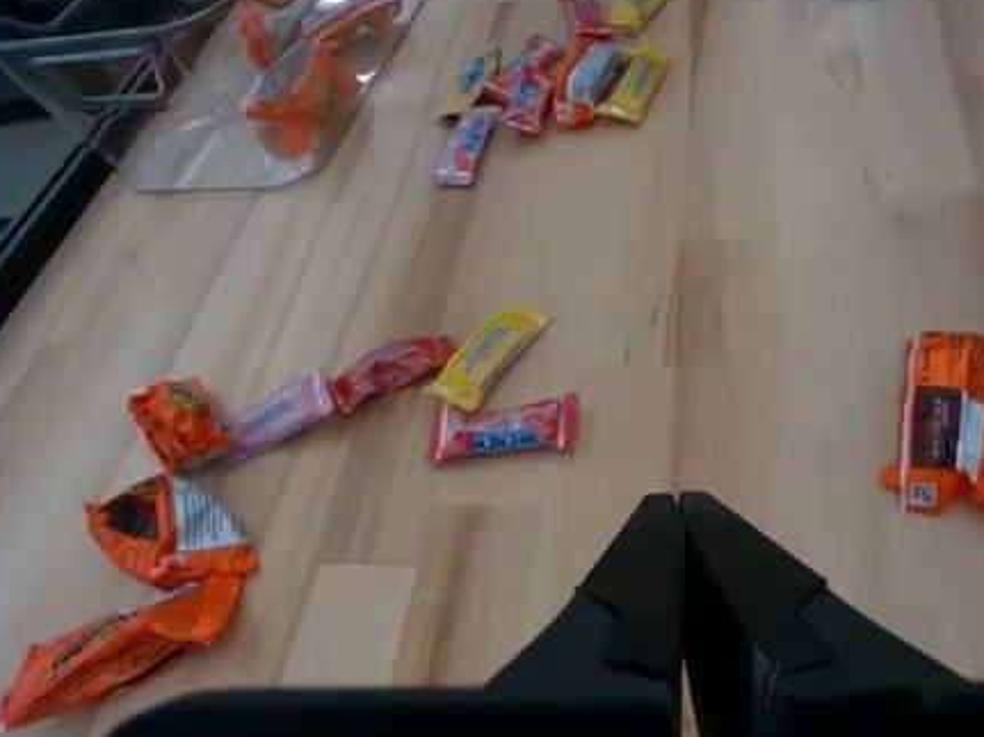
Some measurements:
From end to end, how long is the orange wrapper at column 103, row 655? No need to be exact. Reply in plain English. Roughly 85 mm at its longest.
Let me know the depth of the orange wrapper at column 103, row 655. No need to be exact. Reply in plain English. I'd say 260 mm.
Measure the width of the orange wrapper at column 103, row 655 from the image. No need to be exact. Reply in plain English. That'd be about 26 mm.
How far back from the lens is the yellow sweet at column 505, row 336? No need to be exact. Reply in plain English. That's 324 mm.
